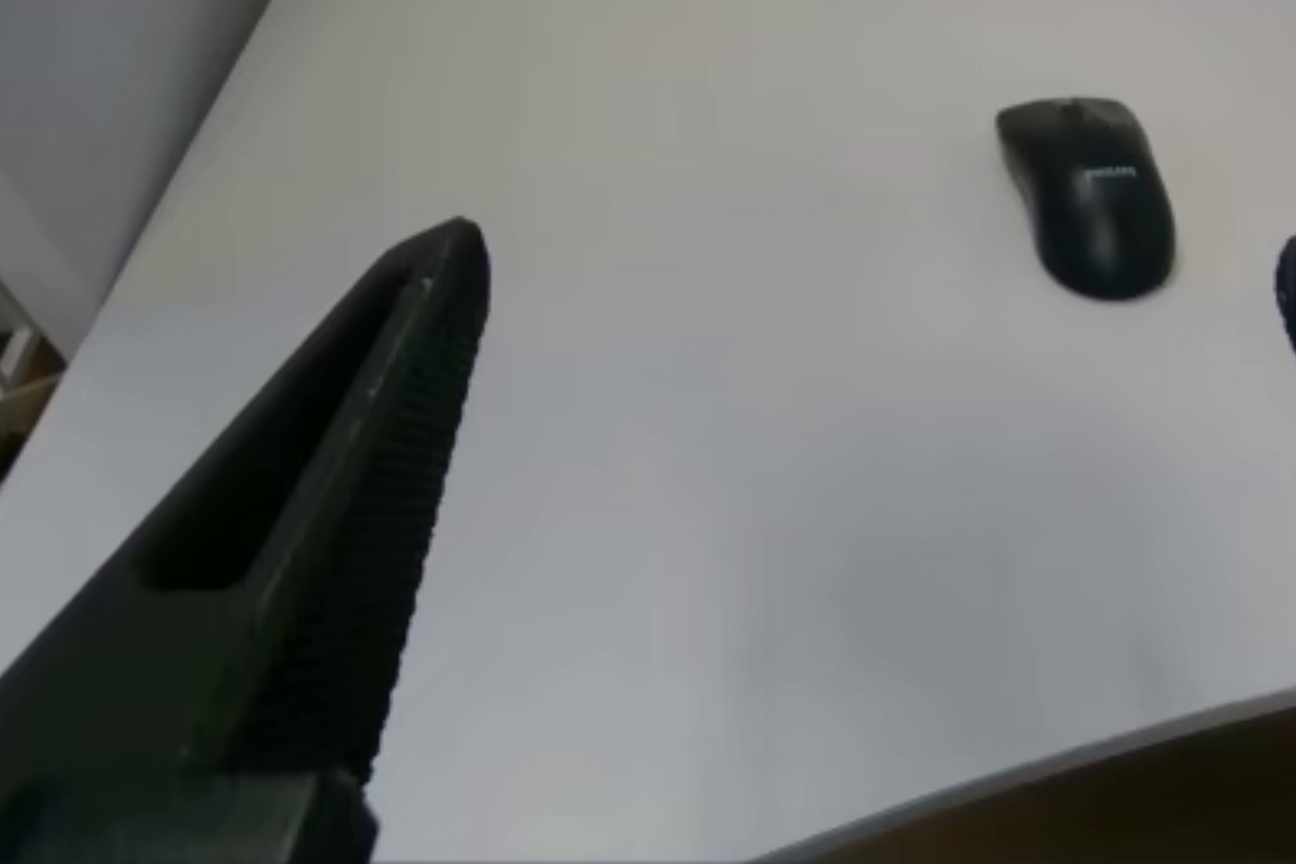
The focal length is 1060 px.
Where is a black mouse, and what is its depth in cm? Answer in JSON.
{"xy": [1078, 162], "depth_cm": 42.0}
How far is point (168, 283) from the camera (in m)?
0.44
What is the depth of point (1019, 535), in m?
0.34
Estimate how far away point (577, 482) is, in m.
0.36
